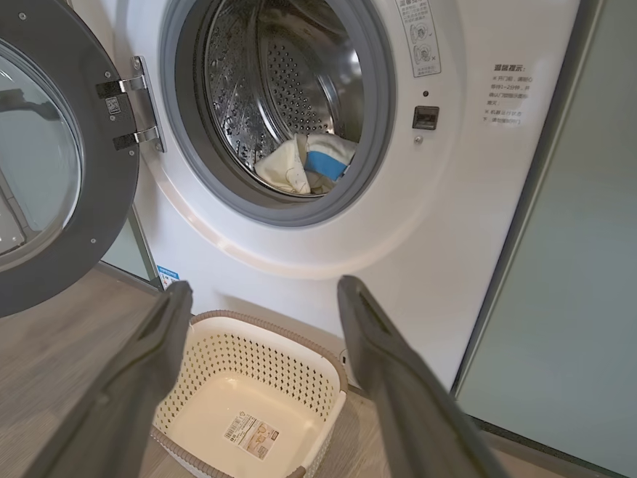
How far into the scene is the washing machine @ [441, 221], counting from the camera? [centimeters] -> 39.1
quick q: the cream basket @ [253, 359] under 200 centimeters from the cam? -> yes
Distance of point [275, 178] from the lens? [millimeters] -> 601
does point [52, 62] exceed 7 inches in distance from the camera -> yes
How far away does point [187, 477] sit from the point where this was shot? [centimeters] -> 50.5
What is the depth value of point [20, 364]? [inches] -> 26.3
